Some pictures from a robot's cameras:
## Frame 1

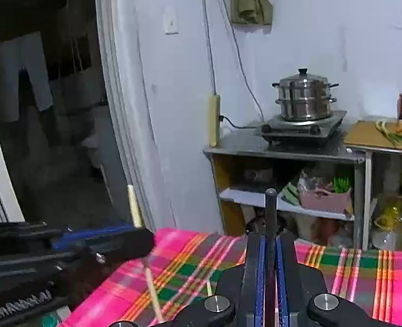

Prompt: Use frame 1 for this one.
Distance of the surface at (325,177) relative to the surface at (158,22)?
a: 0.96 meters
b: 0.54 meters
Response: a

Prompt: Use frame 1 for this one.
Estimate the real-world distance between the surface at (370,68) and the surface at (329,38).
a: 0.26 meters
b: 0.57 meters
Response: a

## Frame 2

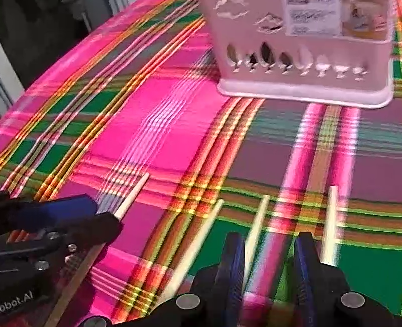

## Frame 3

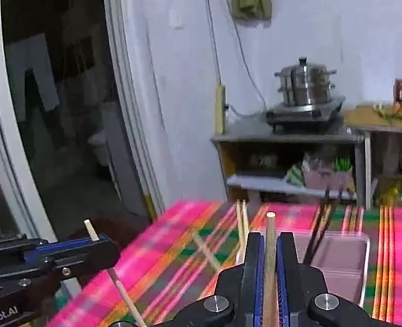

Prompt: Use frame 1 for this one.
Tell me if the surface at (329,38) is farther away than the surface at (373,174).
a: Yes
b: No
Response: a

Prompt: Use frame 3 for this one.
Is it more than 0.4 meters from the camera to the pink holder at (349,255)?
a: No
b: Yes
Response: a

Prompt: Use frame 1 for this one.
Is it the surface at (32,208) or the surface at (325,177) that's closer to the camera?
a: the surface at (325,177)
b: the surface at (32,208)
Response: a

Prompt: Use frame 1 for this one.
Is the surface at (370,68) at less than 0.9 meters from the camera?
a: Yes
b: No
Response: b

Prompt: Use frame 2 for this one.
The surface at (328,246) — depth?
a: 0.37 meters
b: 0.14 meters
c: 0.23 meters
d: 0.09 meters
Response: b

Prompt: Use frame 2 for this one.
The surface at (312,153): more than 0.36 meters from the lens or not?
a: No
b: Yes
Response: a

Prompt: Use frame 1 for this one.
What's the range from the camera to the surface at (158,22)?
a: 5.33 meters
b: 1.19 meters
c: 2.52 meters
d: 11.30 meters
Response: b

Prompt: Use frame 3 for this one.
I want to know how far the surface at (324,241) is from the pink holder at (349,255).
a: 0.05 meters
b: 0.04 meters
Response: b

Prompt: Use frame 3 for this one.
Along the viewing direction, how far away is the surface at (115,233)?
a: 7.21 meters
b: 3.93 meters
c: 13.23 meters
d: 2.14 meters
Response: d

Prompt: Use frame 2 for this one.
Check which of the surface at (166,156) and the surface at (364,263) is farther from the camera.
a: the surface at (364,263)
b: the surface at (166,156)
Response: b

